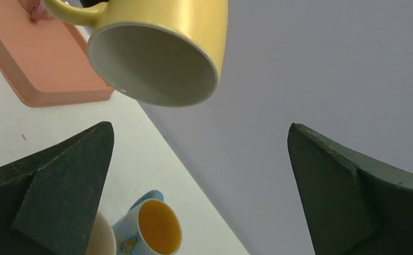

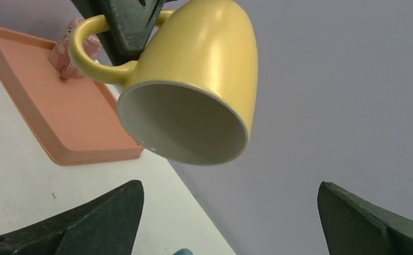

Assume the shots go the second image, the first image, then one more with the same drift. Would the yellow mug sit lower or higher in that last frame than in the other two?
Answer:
higher
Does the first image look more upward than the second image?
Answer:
no
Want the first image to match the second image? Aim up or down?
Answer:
up
